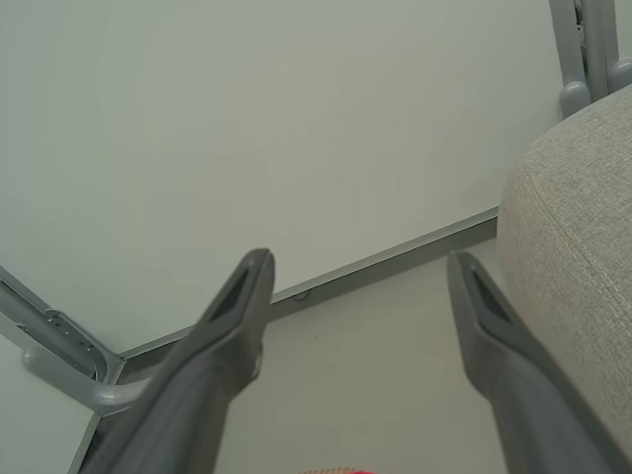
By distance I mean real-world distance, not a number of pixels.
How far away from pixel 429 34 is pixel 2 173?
64.7 centimetres

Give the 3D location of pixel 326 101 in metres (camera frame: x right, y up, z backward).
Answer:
(0.016, 0.187, -0.596)

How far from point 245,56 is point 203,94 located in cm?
8.0

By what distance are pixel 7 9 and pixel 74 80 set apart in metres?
0.104

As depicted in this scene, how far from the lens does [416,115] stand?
23.84 inches

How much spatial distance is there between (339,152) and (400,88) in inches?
4.98

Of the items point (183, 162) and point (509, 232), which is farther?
point (183, 162)

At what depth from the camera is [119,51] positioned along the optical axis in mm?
560

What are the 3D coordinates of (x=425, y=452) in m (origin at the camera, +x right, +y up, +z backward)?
(0.139, -0.272, -0.543)

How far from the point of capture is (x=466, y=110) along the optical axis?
0.599m

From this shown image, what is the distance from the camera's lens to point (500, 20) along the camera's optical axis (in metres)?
0.529

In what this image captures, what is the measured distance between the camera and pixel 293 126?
61.8 centimetres

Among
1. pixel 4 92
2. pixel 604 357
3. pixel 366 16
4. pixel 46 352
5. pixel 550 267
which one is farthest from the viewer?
pixel 46 352

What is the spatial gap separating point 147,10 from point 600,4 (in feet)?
1.864

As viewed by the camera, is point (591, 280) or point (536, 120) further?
point (536, 120)

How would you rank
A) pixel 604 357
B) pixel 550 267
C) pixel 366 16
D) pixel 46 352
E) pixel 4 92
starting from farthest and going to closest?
pixel 46 352, pixel 4 92, pixel 366 16, pixel 550 267, pixel 604 357

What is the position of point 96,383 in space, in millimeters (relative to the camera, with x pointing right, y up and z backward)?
(-382, -256, -782)

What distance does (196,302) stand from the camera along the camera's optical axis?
2.677 ft

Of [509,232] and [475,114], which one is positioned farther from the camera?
[475,114]

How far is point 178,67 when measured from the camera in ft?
1.875

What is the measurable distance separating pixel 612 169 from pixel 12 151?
2.421ft

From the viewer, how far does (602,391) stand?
229 millimetres

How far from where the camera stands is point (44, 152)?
2.108 feet
